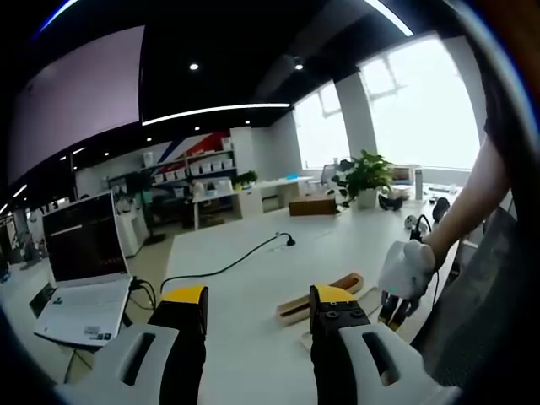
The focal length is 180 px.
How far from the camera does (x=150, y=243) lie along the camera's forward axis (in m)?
3.751

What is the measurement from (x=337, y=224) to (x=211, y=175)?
5560 mm

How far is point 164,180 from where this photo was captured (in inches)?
218.73

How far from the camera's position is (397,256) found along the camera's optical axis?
0.171 m

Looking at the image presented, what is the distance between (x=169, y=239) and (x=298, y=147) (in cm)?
431.2

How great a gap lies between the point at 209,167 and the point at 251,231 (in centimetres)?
533.5

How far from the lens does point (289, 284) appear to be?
0.481m

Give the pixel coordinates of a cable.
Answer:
[228,266]

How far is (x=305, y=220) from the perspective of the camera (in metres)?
1.024

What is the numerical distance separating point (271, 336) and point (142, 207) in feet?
17.389

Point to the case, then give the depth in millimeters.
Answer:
(345, 283), 411 millimeters

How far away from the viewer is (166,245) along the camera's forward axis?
352.7cm

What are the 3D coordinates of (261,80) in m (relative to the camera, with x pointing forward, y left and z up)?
(3.172, 0.066, 2.675)

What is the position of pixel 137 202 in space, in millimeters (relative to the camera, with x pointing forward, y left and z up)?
(3756, 3271, 51)

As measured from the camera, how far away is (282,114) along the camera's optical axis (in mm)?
5302

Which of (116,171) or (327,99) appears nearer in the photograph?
(327,99)

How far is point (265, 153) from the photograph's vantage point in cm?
625.5

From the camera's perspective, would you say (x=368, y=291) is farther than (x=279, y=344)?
Yes

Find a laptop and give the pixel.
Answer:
[84,270]

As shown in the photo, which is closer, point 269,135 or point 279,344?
point 279,344
